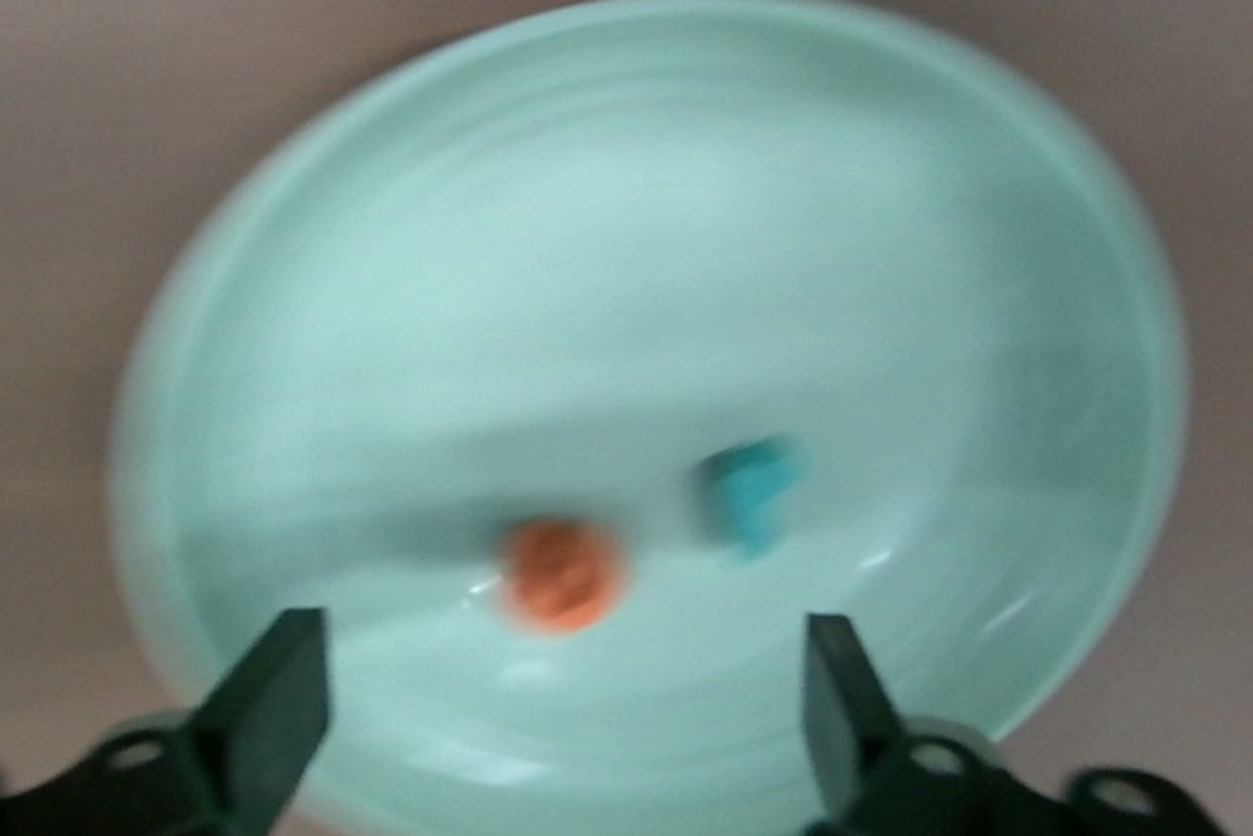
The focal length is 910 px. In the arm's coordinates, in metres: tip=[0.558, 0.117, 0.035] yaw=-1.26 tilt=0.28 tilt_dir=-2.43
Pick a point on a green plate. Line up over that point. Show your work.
Green plate: at (582, 195)
Going straight down, the gripper lands at: (564, 536)
Gap right in the picture ≈ 0.006 m
Gap up in the picture ≈ 0.074 m
Picture right, in the arm's axes = (cos(yaw), sin(yaw)) = (cos(-1.26), sin(-1.26)) = (0.306, -0.952)
Picture up, in the arm's axes = (-sin(yaw), cos(yaw)) = (0.952, 0.306)
Move = gap right · picture right + gap up · picture up = 0.006 · (0.306, -0.952) + 0.074 · (0.952, 0.306) = (0.072, 0.017) m
Goal = tip + move = (0.558, 0.117) + (0.072, 0.017) = (0.630, 0.134) m
Length of the move = √(0.072² + 0.017²) = 0.074 m
Lined up already (within 0.02 m)? 0.074 ≥ 0.02, so no
